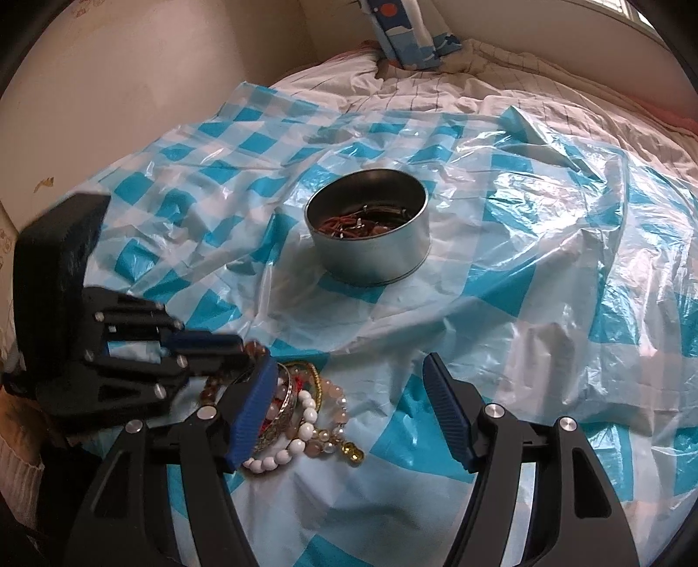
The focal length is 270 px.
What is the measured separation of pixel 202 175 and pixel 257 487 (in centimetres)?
42.3

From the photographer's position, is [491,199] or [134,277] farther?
[134,277]

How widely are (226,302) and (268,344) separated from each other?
0.08 metres

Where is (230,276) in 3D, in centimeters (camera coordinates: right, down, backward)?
(-12.0, -1.6, -25.1)

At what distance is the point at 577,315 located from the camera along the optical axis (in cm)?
12.6

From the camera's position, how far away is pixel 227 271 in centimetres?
25.3

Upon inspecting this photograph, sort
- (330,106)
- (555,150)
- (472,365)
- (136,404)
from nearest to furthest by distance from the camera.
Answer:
(136,404) < (472,365) < (555,150) < (330,106)

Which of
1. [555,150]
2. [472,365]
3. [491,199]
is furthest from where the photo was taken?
[555,150]

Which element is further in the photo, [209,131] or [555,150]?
[209,131]

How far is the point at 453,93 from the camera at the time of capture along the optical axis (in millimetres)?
501

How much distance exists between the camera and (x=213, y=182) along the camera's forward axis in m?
0.36

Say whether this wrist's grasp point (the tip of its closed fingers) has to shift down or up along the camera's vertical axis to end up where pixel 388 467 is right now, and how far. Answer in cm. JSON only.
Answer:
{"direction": "down", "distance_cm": 5.2}

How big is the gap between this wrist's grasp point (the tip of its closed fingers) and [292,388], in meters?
0.05

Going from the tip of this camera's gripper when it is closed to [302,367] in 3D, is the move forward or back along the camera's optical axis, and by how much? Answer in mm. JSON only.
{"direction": "forward", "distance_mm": 37}

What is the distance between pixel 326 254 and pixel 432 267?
0.273 feet

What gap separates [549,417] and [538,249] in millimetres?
123

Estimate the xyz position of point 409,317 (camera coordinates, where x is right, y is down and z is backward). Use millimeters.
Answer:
(36, 15, -160)

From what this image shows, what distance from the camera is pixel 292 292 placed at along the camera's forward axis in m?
0.22

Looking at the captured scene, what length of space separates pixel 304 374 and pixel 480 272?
0.473 feet

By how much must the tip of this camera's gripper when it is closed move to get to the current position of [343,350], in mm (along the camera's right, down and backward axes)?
(-5, -1, -33)

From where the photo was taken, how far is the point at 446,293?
0.18m

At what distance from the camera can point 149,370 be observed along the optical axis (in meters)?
0.11

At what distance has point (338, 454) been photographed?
0.407ft

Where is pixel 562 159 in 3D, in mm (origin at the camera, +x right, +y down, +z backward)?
(298, -187, -253)

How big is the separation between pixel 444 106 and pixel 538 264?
48.4 cm

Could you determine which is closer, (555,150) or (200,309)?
(200,309)

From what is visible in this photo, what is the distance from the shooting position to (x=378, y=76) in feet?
2.02
